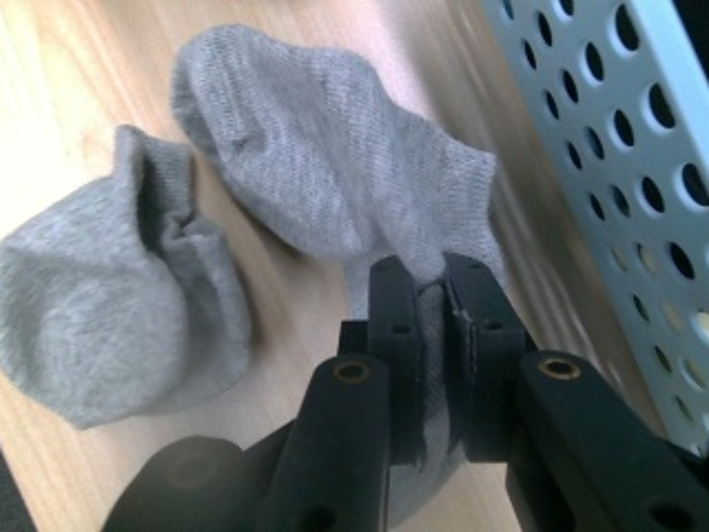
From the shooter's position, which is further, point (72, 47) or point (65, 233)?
point (72, 47)

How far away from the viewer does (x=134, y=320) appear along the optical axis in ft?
0.446

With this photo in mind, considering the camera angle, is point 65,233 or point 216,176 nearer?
point 65,233

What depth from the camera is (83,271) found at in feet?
0.379

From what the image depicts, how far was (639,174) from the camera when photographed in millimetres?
97

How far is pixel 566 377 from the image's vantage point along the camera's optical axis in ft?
0.224

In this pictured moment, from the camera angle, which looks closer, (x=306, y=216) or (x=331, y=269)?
(x=306, y=216)

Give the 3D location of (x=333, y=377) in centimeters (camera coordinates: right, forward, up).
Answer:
(-0.3, 7.0, -1.6)

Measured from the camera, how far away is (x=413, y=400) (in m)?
0.078

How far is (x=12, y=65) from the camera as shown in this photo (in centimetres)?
16.5

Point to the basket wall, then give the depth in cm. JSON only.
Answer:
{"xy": [623, 142], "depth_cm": 10.0}

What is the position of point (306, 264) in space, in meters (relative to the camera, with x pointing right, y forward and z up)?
(-0.015, 0.156, 0.000)

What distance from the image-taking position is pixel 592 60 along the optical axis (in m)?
0.101

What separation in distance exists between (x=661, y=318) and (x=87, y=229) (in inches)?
5.27

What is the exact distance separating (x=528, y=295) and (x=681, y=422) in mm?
55

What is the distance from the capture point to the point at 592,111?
0.346 ft

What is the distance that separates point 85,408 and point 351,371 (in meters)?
0.106

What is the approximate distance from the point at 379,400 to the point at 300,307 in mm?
94
